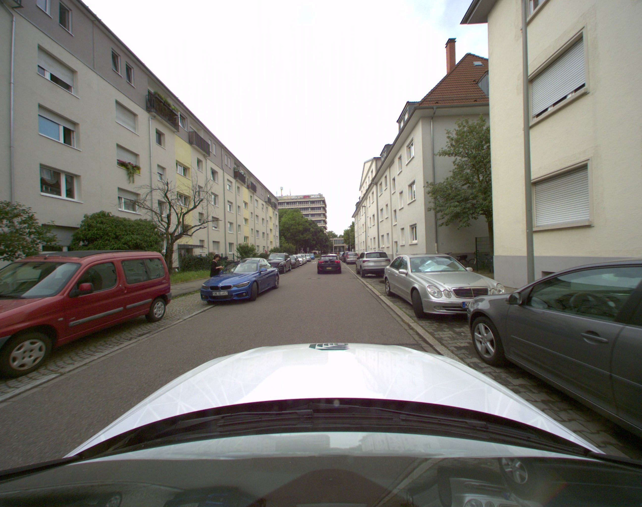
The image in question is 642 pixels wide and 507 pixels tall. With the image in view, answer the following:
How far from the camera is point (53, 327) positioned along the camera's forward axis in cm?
379

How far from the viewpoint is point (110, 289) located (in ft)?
15.4

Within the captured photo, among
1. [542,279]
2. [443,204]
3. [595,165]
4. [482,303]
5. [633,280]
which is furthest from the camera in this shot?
[443,204]

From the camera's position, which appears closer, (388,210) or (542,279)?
(542,279)

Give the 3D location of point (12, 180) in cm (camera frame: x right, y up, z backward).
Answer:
(-1306, 295, -1001)

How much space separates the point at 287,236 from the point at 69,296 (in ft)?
230

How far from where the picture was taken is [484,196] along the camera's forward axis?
11666mm

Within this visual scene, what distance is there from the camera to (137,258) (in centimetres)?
559

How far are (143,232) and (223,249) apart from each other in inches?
664

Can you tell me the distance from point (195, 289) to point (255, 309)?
5349 millimetres

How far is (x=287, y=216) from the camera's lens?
3048 inches

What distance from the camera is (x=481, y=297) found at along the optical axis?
330 centimetres

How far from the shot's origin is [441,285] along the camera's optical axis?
5088 mm

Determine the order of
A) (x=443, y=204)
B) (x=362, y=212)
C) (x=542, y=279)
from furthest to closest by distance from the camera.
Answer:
(x=362, y=212) → (x=443, y=204) → (x=542, y=279)

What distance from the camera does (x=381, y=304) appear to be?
277 inches

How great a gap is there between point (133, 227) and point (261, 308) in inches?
408

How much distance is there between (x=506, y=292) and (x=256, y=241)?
42358 millimetres

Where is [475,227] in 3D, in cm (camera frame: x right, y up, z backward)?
(967, 154, -1549)

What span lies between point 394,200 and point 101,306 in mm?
22272

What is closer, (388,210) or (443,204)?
(443,204)

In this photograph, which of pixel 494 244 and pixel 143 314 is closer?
pixel 143 314

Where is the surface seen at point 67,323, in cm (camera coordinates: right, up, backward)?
(-417, -114, -388)

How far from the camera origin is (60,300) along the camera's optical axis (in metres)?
3.84
